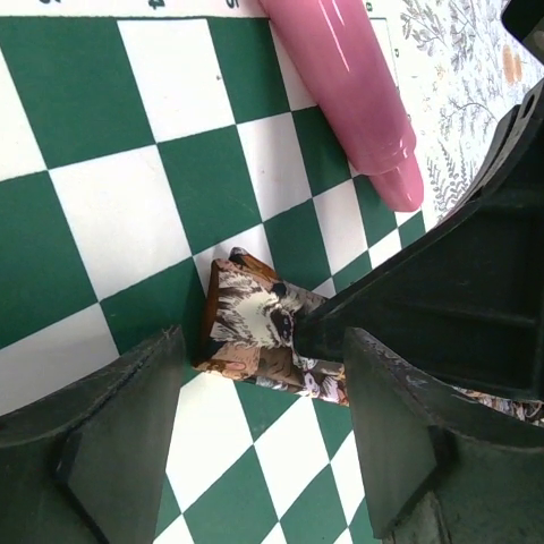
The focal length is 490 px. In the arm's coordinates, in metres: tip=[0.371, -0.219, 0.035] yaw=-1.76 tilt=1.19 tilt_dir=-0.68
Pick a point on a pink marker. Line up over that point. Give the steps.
Pink marker: at (324, 28)
Going straight down, the gripper lands at: (240, 337)
Error right in the image ≈ 0.034 m
Error up in the image ≈ 0.114 m
Image right, in the arm's axes = (cos(yaw), sin(yaw)) = (cos(-1.76), sin(-1.76)) = (-0.188, -0.982)
Image up, in the arm's axes = (-sin(yaw), cos(yaw)) = (0.982, -0.188)
Move = error right × image right + error up × image up = 0.034 × (-0.188, -0.982) + 0.114 × (0.982, -0.188) = (0.106, -0.055) m
New position = tip + move = (0.371, -0.219) + (0.106, -0.055) = (0.477, -0.274) m
Distance to move = √(0.106² + (-0.055)²) = 0.119 m
Lined up before the move (within 0.02 m)? 0.119 ≥ 0.02, so no
